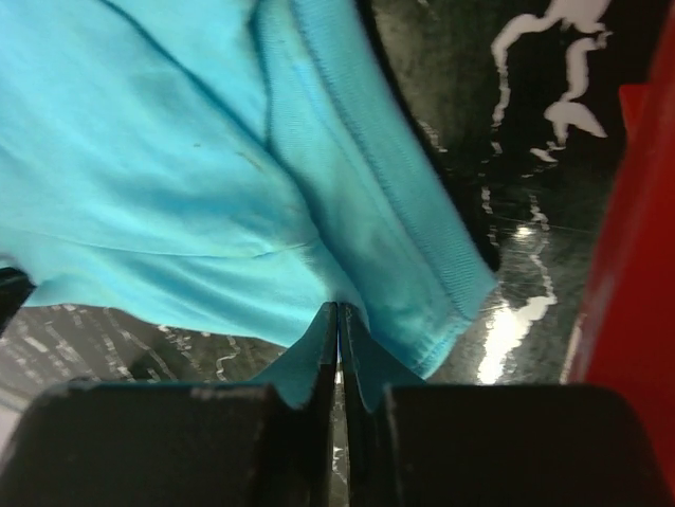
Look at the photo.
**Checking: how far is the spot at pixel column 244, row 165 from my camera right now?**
Around 136 millimeters.

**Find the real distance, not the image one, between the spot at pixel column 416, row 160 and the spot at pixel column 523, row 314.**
Close to 64 millimeters.

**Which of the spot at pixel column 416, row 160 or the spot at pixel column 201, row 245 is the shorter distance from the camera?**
The closer one is the spot at pixel column 416, row 160.

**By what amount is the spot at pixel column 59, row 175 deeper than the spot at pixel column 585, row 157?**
Roughly 75 millimeters.

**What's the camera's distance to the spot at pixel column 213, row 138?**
133 millimeters, roughly.

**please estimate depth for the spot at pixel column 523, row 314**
Roughly 136 millimeters from the viewpoint.

